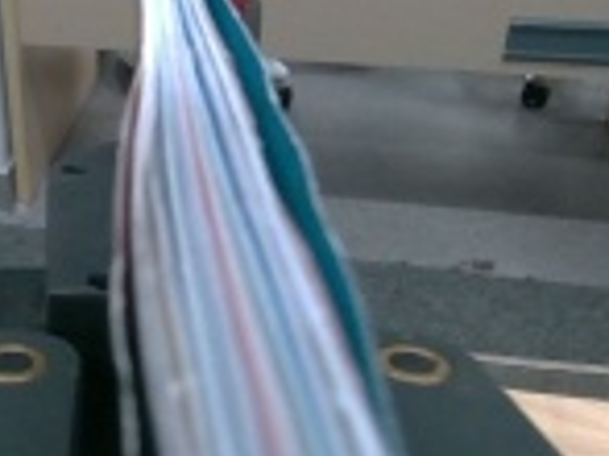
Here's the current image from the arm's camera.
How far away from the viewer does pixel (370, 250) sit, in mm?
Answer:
approx. 1657 mm
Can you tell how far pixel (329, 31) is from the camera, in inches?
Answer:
approx. 57.6 in
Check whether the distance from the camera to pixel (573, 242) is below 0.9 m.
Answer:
no
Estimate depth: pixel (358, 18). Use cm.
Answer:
approx. 145.1 cm
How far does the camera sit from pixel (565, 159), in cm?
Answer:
approx. 198.8 cm
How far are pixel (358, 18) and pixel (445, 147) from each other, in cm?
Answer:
approx. 60.3 cm
